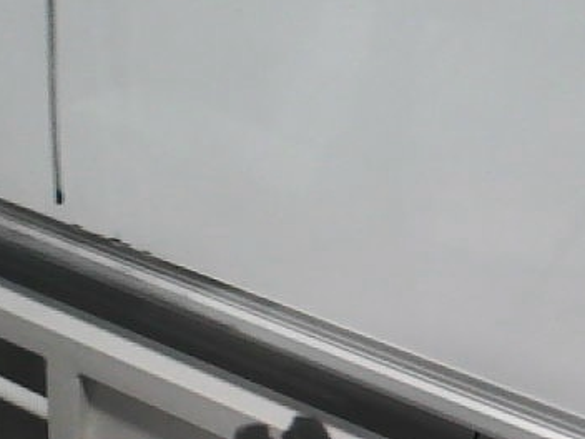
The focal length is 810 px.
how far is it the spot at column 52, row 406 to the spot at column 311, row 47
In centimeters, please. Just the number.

23.6

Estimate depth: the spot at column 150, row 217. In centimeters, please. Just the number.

33.2

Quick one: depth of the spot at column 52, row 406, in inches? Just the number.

15.9

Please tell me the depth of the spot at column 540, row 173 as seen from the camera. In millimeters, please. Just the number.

250

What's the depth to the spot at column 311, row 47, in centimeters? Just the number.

27.2

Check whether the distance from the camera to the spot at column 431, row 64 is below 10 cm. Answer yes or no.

No.

